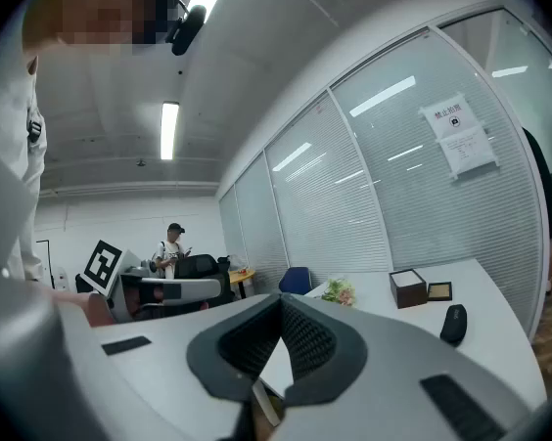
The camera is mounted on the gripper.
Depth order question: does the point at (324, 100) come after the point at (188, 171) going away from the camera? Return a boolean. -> false
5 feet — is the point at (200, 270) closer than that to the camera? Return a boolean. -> true
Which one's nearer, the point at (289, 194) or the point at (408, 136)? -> The point at (408, 136) is closer to the camera.
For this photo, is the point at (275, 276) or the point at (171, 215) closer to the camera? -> the point at (275, 276)
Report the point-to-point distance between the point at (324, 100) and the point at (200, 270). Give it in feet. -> 6.2 feet or so.
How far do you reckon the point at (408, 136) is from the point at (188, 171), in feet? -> That's roughly 13.5 feet.
